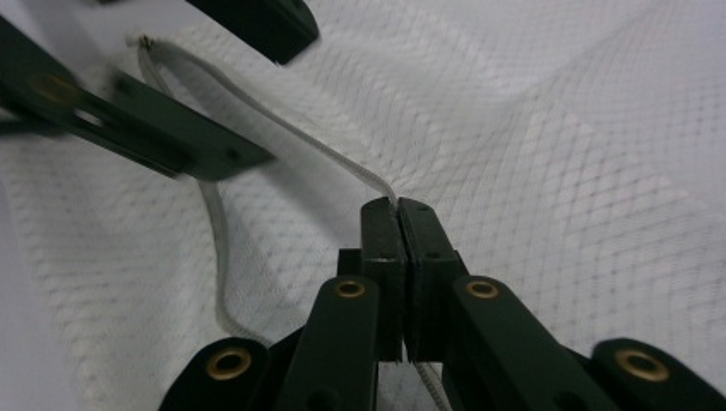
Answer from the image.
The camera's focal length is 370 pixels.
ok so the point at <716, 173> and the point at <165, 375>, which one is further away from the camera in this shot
The point at <716, 173>
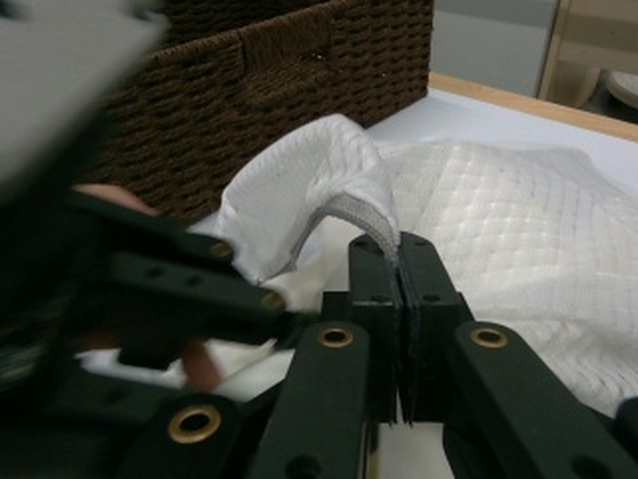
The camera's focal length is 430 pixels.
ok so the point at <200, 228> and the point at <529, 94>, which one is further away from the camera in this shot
The point at <529, 94>
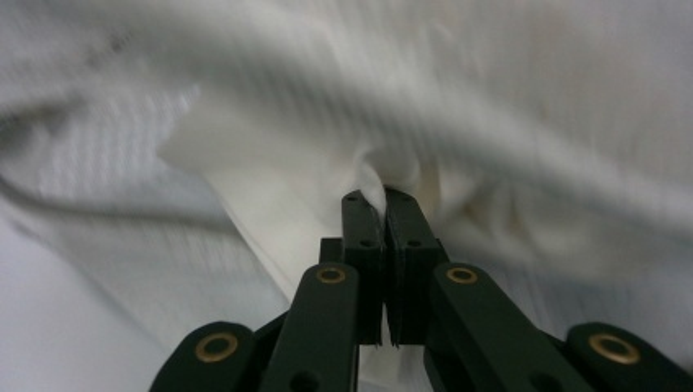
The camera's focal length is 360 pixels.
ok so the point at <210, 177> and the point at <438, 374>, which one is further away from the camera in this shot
The point at <210, 177>
